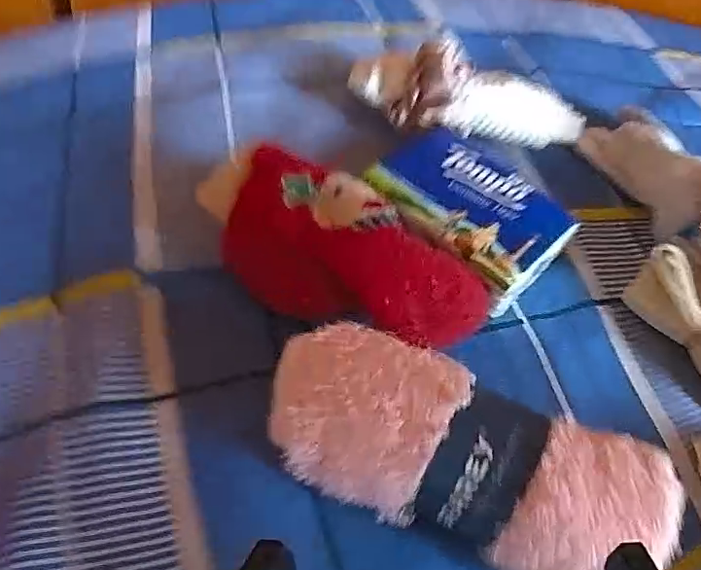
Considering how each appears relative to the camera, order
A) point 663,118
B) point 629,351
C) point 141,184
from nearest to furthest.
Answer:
point 629,351 → point 141,184 → point 663,118

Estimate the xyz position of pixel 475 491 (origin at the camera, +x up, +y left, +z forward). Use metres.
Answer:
(-0.057, -0.034, 0.155)

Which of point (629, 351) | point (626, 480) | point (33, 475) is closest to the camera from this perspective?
point (626, 480)

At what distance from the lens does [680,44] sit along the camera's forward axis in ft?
1.331

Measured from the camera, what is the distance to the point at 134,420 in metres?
0.183

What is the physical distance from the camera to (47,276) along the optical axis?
0.696 feet

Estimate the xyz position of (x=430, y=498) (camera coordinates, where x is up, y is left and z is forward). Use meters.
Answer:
(-0.060, -0.022, 0.159)

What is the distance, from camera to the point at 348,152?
0.266 meters

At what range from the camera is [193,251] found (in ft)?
0.739

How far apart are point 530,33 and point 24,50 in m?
0.316

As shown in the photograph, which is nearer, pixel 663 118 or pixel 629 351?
pixel 629 351

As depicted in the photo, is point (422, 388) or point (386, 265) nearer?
point (422, 388)

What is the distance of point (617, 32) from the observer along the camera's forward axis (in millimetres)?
390

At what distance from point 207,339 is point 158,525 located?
6.6cm

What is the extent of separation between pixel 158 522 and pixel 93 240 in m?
0.116

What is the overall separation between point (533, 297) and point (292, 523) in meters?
0.128

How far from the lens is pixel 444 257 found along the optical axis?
202 millimetres

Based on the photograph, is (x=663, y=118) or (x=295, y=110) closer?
(x=295, y=110)

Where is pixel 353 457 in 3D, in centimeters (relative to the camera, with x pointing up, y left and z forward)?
(-4.8, 0.0, 16.4)

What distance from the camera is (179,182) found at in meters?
0.246

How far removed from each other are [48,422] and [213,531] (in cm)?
6.8

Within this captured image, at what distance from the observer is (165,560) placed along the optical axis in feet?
0.517

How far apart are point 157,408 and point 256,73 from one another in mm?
185
